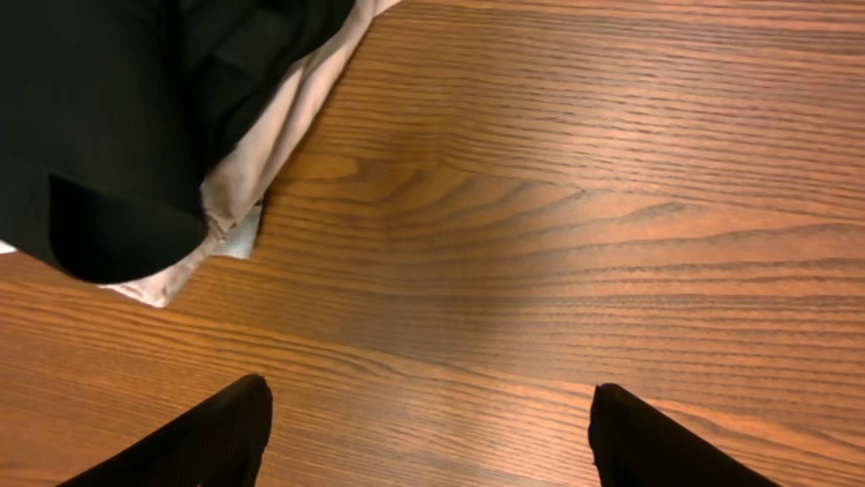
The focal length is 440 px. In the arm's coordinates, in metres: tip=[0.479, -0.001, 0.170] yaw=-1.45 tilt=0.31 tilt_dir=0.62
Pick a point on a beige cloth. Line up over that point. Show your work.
Beige cloth: pixel (235, 184)
Going straight down, the gripper lands at: (476, 248)
Error right in the image ≈ -0.104 m
Error up in the image ≈ 0.040 m
Image right, in the arm's axes = (cos(yaw), sin(yaw)) = (cos(-1.45), sin(-1.45)) = (0.121, -0.993)
Image up, in the arm's axes = (-sin(yaw), cos(yaw)) = (0.993, 0.121)
Move = error right × image right + error up × image up = -0.104 × (0.121, -0.993) + 0.040 × (0.993, 0.121) = (0.027, 0.108) m
Target = tip + move = (0.479, -0.001) + (0.027, 0.108) = (0.506, 0.107) m
Distance to move = √(0.027² + 0.108²) = 0.111 m
Lined up already (within 0.02 m)? 0.111 ≥ 0.02, so no
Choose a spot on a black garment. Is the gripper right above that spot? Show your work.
Black garment: pixel (139, 80)
Going straight down, the gripper lands at: (476, 248)
Error right in the image ≈ -0.104 m
Error up in the image ≈ 0.076 m
Image right, in the arm's axes = (cos(yaw), sin(yaw)) = (cos(-1.45), sin(-1.45)) = (0.121, -0.993)
Image up, in the arm's axes = (-sin(yaw), cos(yaw)) = (0.993, 0.121)
Move = error right × image right + error up × image up = -0.104 × (0.121, -0.993) + 0.076 × (0.993, 0.121) = (0.063, 0.112) m
Target = tip + move = (0.479, -0.001) + (0.063, 0.112) = (0.542, 0.111) m
Distance to move = √(0.063² + 0.112²) = 0.129 m
Lined up (within 0.02 m)? 0.129 ≥ 0.02, so no
